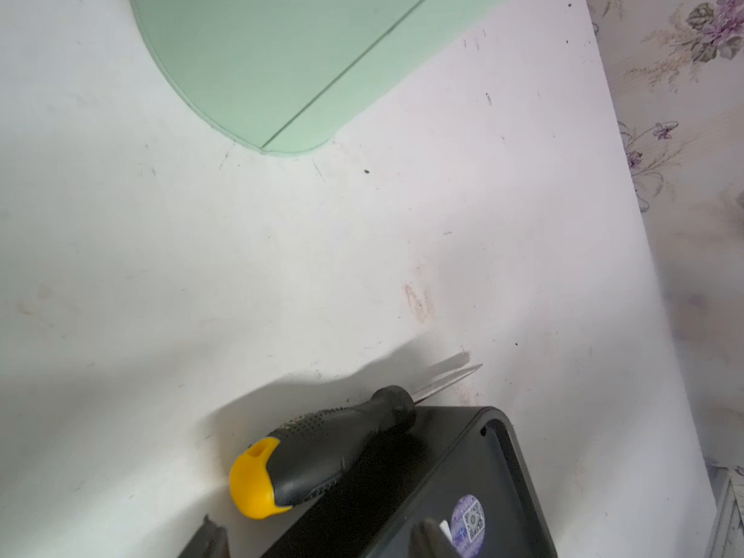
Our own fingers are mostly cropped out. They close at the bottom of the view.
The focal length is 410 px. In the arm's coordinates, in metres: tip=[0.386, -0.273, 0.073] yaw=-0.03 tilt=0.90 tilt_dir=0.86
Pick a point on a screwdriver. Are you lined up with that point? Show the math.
Screwdriver: at (317, 454)
Going straight down, the gripper lands at: (227, 497)
Gap right in the image ≈ 0.030 m
Gap up in the image ≈ 0.011 m
Image right, in the arm's axes = (cos(yaw), sin(yaw)) = (cos(-0.03), sin(-0.03)) = (1.000, -0.030)
Image up, in the arm's axes = (-sin(yaw), cos(yaw)) = (0.030, 1.000)
Move = gap right × image right + gap up × image up = 0.030 × (1.000, -0.030) + 0.011 × (0.030, 1.000) = (0.030, 0.010) m
Target = tip + move = (0.386, -0.273) + (0.030, 0.010) = (0.416, -0.263) m
Length of the move = √(0.030² + 0.010²) = 0.032 m
Lined up (within 0.02 m)? 0.032 ≥ 0.02, so no
